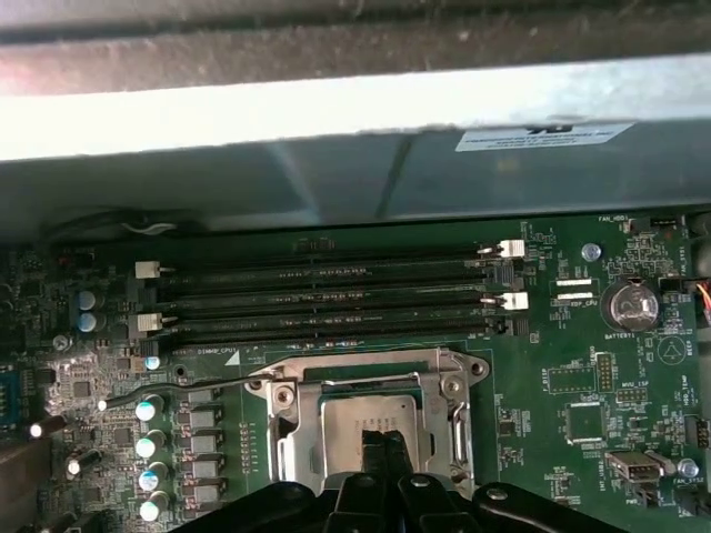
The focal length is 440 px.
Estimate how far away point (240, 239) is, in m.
0.187
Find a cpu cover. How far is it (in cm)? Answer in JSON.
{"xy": [286, 413], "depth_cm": 18.3}
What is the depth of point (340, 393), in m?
0.181
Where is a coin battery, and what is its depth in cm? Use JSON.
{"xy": [631, 304], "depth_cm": 18.1}
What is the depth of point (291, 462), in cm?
17.8
